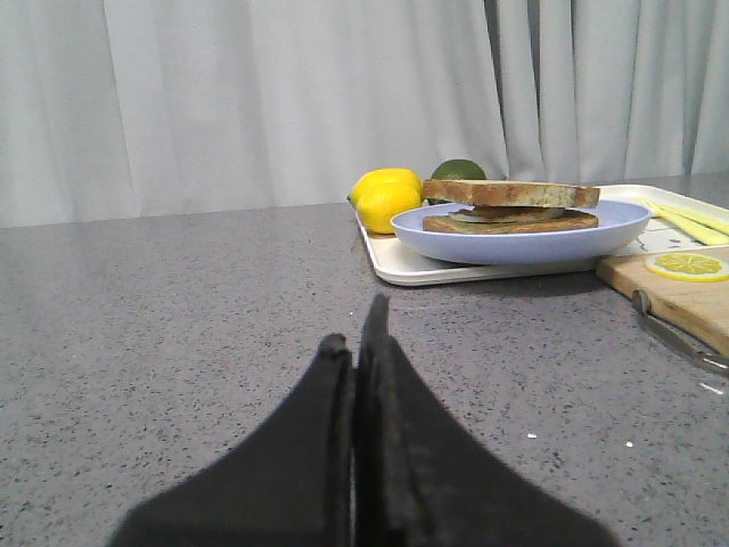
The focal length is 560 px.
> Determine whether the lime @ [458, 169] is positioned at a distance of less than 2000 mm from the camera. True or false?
True
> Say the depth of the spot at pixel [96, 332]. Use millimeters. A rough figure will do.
It's 417 mm away.
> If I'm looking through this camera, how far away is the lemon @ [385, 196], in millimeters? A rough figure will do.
584 mm or so.
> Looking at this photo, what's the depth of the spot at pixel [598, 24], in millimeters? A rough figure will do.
About 767 mm.
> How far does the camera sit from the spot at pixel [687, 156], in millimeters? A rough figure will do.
844 mm, roughly.
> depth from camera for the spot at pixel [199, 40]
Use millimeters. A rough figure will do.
About 710 mm.
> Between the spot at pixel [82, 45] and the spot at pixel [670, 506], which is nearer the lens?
I'd say the spot at pixel [670, 506].
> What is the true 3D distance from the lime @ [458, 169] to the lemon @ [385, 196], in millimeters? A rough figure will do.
About 116 mm.
